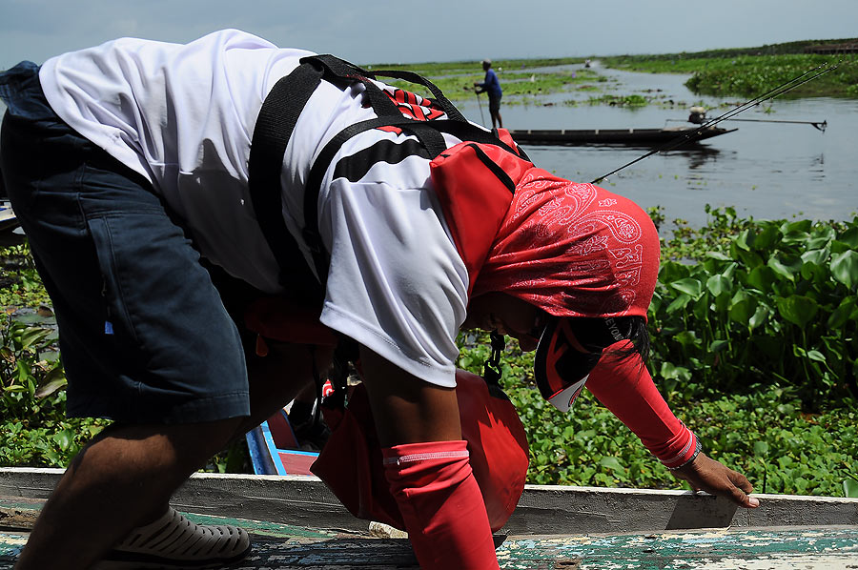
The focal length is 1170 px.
> Calculate the distance from the red bag at (478, 429) to the white t-shirt at (211, 178). (Unit: m) Answer in JSON.
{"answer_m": 0.58}
> How broad is the red sleeve at (642, 408), in m? Answer in JSON.
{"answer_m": 0.08}
> Edge to edge, how wide is the red bag, in m? Answer in JSON.
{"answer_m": 0.36}
> Please report the distance between the lens and the black shoulder strap at (282, 130). (Unit: m) Answer in JSON.
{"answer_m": 1.69}
